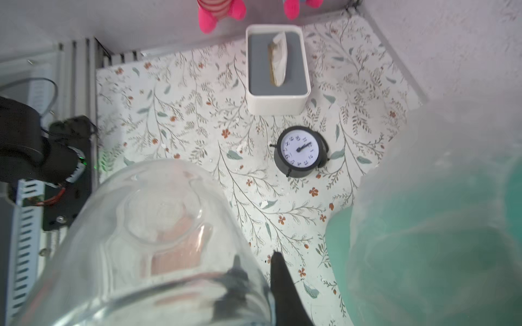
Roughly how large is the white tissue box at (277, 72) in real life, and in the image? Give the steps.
Real size ≈ 19.1 cm
Endpoints: (277, 24), (278, 114)
Size in the image = √((278 − 277)² + (114 − 24)²) = 90 px
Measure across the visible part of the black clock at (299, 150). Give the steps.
Real size ≈ 8.8 cm
Endpoints: (287, 128), (311, 171)
Size in the image = √((311 − 287)² + (171 − 128)²) = 49 px
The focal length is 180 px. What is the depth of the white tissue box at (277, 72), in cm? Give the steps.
Distance = focal length × real size ÷ size in the image = 180 × 19.1 ÷ 90 = 38.2 cm
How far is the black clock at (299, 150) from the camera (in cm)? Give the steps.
Distance = focal length × real size ÷ size in the image = 180 × 8.8 ÷ 49 = 32.3 cm
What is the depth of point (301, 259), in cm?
31.1
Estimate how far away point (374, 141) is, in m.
0.391
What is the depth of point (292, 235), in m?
0.323
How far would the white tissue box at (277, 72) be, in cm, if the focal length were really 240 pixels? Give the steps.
Distance = focal length × real size ÷ size in the image = 240 × 19.1 ÷ 90 = 50.9 cm
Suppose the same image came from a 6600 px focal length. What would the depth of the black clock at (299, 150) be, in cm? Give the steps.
Distance = focal length × real size ÷ size in the image = 6600 × 8.8 ÷ 49 = 1185.3 cm
